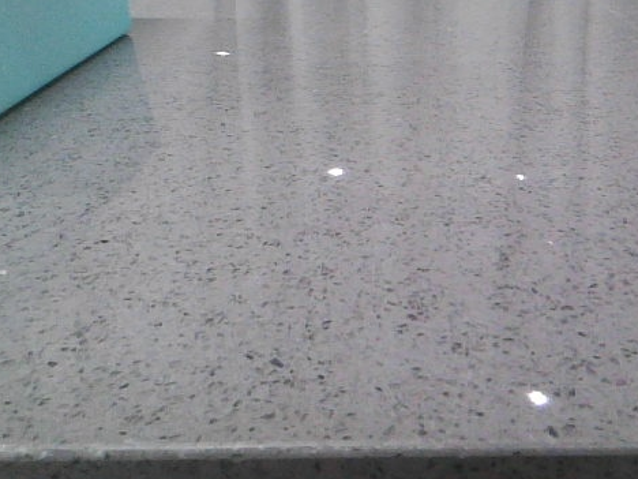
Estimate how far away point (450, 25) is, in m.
0.80
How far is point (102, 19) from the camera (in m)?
0.49
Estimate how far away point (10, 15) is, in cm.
37.5
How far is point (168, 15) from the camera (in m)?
0.76
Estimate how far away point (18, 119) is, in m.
0.38
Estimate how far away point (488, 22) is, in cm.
76.7
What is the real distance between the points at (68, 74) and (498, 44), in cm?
47.1
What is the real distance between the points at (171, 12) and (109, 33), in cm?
26.5
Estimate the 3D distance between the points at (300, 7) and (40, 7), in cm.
39.2
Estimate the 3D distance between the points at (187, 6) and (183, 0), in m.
0.007
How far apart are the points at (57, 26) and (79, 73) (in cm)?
4.0
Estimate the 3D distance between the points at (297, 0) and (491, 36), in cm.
22.6
